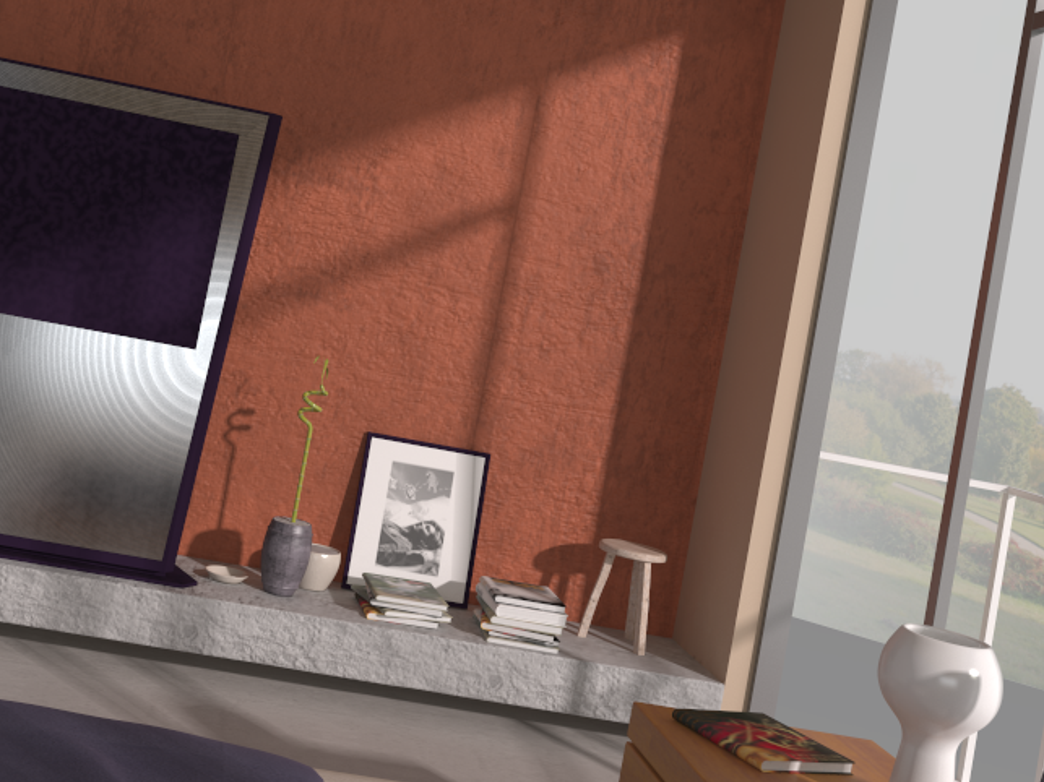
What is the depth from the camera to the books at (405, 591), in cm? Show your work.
Opposite edges: (365, 591), (445, 601)
True size across the line of sight ~ 27.4 cm
Size in pixels = sqrt((445 - 365)**2 + (601 - 591)**2) = 81 px
Focal length ~ 1440 px
Distance = focal length * true size / size in pixels = 1440 * 27.4 / 81 = 487.1 cm
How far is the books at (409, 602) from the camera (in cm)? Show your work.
Opposite edges: (366, 596), (446, 610)
True size across the line of sight ~ 27.7 cm
Size in pixels = sqrt((446 - 366)**2 + (610 - 596)**2) = 81 px
Distance = focal length * true size / size in pixels = 1440 * 27.7 / 81 = 492.4 cm
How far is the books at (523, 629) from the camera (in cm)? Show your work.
Opposite edges: (478, 622), (558, 640)
True size across the line of sight ~ 27.9 cm
Size in pixels = sqrt((558 - 478)**2 + (640 - 622)**2) = 82 px
Distance = focal length * true size / size in pixels = 1440 * 27.9 / 82 = 490.0 cm
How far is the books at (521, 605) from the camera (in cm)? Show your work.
Opposite edges: (476, 597), (565, 612)
True size across the line of sight ~ 30.6 cm
Size in pixels = sqrt((565 - 476)**2 + (612 - 597)**2) = 90 px
Distance = focal length * true size / size in pixels = 1440 * 30.6 / 90 = 489.6 cm
